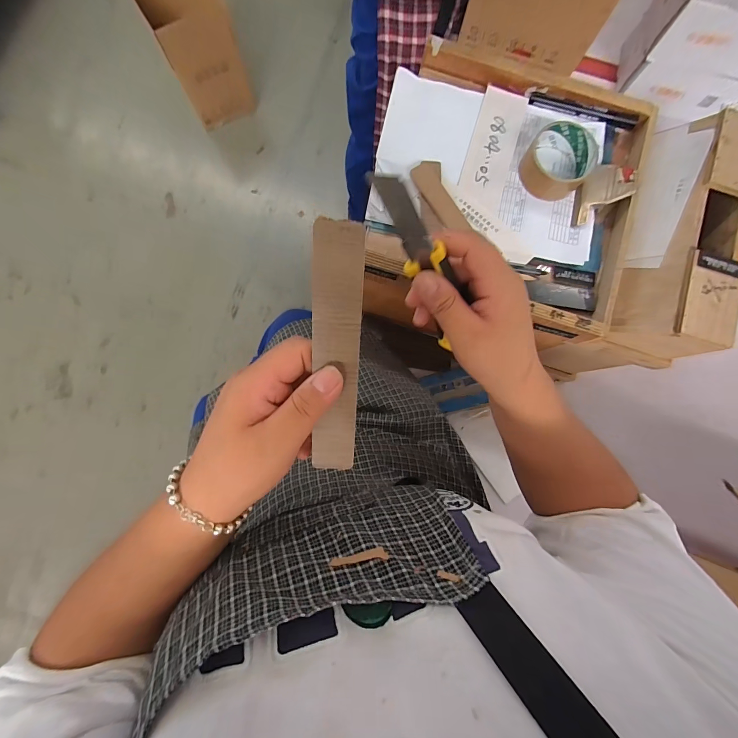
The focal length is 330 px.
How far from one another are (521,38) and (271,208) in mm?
1068

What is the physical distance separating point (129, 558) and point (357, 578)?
0.502 ft

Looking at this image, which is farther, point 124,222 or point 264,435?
point 124,222

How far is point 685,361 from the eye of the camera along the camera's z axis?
83.5 centimetres

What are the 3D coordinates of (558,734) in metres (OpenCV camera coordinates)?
(0.086, 0.166, 0.152)

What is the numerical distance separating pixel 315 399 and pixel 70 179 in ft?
6.449

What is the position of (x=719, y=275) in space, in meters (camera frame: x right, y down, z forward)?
(0.412, -0.110, 0.394)

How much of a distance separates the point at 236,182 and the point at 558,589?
177.5 centimetres

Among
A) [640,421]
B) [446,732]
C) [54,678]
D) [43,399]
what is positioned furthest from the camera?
[43,399]

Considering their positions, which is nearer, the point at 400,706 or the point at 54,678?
the point at 400,706

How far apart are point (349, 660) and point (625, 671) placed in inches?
5.60

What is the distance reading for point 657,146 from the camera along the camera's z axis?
46.2 centimetres

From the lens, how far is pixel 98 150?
1.499 metres

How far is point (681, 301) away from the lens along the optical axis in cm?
39.2

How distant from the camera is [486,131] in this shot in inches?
18.17

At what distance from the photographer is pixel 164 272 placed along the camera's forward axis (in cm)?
144.0

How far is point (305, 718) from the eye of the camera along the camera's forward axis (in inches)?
6.48

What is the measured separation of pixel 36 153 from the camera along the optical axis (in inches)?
57.70

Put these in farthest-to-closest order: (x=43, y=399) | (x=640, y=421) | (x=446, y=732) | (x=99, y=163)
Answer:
1. (x=99, y=163)
2. (x=43, y=399)
3. (x=640, y=421)
4. (x=446, y=732)

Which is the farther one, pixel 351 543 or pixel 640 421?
pixel 640 421

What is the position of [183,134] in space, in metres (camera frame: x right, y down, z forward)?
(-0.830, -1.048, 1.500)

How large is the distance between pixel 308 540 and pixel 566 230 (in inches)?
19.18

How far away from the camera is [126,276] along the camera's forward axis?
1402mm
